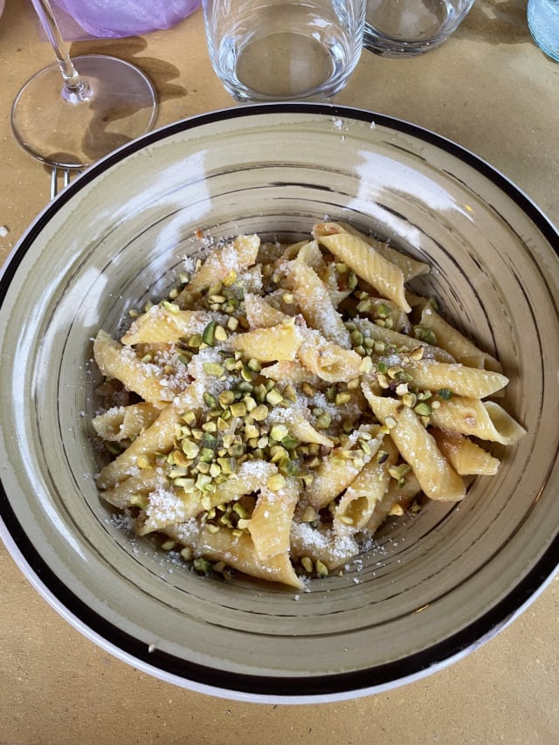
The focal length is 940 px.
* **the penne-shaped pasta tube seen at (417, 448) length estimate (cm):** 6
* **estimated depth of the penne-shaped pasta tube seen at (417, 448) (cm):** 36
